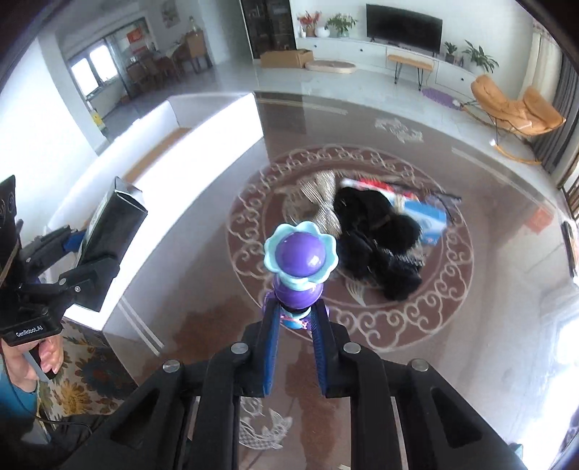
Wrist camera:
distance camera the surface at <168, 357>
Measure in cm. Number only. 24.1
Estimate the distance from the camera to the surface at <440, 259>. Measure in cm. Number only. 26.4
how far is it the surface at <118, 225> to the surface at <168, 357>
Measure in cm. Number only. 20.1
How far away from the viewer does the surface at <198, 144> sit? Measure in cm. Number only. 31.1
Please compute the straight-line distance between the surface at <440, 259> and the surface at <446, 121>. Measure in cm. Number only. 178.7
